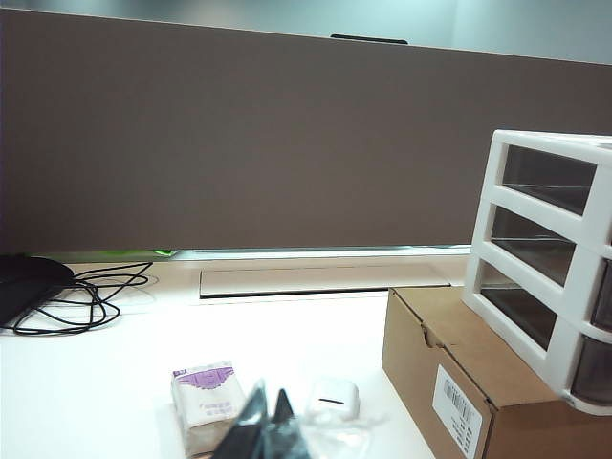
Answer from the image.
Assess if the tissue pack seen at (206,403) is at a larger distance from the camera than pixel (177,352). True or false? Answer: False.
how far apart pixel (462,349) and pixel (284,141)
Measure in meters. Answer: I get 0.413 meters.
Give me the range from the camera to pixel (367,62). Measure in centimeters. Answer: Somewhere near 62.5 centimeters.
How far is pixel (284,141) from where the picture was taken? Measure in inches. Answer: It's 25.2 inches away.
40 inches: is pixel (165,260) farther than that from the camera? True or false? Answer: False.
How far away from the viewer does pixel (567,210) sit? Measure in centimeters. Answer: Depth: 28.4 centimeters.
